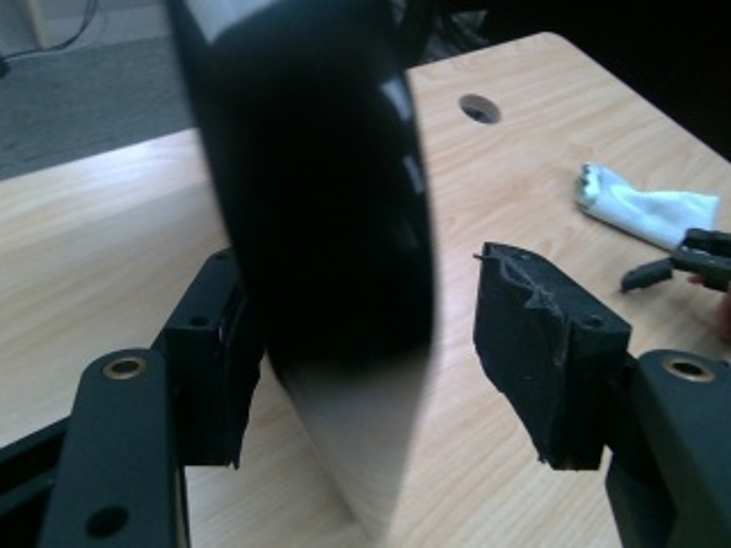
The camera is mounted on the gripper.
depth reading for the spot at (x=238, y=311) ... 3.2 in
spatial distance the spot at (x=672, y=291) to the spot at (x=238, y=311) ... 19.1 in
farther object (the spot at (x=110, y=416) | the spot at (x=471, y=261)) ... the spot at (x=471, y=261)
